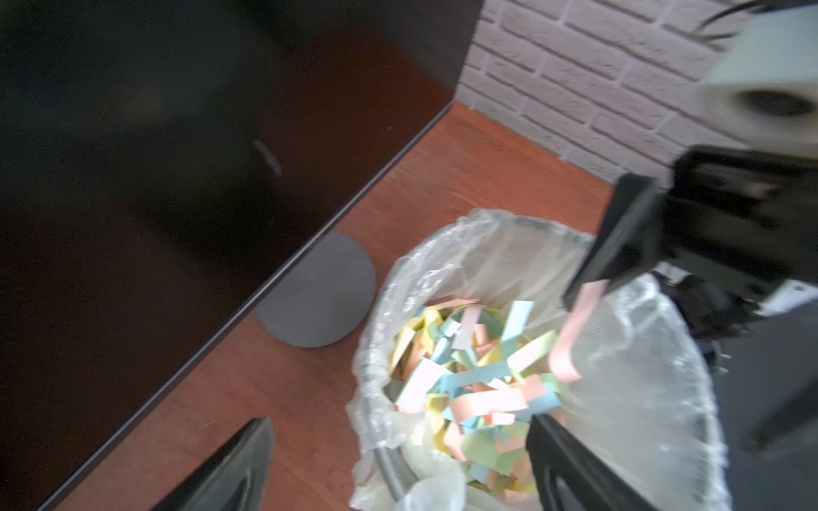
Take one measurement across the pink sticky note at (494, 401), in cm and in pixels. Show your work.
True span ≈ 6.8 cm
Edge pixels: (451, 410), (523, 396)
Span in pixels = √((523 - 451)² + (410 - 396)²) = 73 px
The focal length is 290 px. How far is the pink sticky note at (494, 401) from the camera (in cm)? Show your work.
Distance from the camera = focal length × true span / span in pixels = 290 × 6.8 / 73 = 27.0 cm
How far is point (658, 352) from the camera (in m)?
0.214
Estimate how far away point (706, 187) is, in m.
0.165
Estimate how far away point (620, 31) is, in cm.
45.6
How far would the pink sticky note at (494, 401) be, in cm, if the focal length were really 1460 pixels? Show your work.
Distance from the camera = focal length × true span / span in pixels = 1460 × 6.8 / 73 = 136.0 cm
